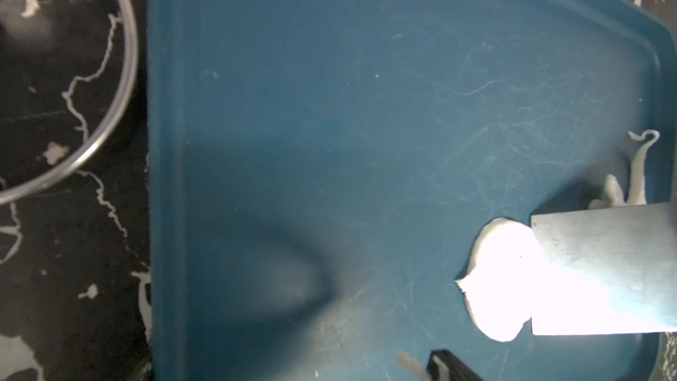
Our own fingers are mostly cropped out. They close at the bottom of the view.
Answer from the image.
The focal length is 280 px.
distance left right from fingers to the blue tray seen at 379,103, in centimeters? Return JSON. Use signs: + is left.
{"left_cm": -3.6}
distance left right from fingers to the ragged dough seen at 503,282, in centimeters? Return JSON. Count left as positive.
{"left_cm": -11.3}
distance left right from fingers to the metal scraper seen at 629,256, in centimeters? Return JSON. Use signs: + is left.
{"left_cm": -18.8}
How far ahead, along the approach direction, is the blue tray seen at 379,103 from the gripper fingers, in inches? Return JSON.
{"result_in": 2.6}
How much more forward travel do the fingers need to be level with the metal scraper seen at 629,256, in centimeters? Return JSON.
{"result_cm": 6.8}
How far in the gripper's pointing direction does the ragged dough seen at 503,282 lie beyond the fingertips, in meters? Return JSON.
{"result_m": 0.058}
